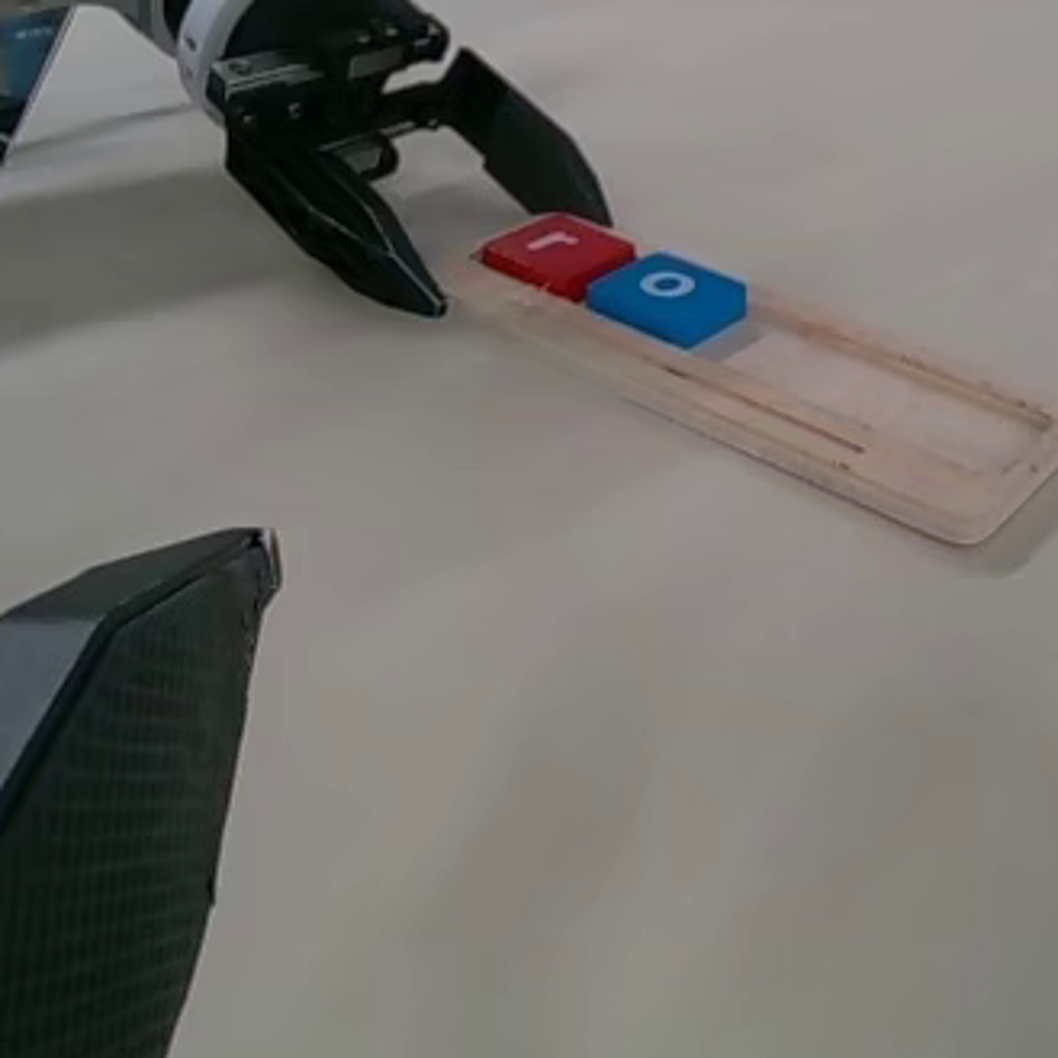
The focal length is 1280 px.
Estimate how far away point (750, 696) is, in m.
0.225
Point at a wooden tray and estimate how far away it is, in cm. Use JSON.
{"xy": [908, 435], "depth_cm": 29.4}
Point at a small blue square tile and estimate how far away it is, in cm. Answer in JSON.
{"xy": [664, 297], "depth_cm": 33.3}
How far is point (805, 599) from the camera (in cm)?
24.8
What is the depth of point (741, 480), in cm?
28.3
